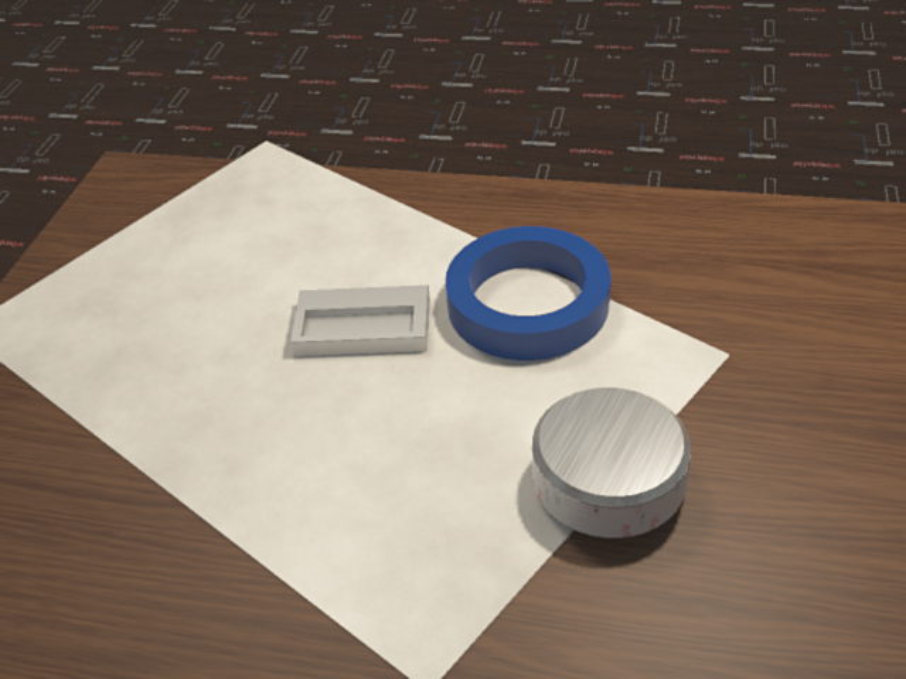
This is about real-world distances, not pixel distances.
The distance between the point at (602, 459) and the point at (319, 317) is 0.233 m.
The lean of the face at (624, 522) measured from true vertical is 0 deg.
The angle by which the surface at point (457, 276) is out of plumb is 90 deg.
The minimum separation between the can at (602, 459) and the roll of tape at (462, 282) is 0.060 m.
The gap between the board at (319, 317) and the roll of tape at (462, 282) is 0.012 m.
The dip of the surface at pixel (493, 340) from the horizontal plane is 90 deg.
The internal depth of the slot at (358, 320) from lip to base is 0.007 m.
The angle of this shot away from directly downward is 47 deg.
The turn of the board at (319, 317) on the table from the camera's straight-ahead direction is 85 deg.
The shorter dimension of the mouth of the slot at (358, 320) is 0.026 m.
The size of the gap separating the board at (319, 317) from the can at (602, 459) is 0.110 m.
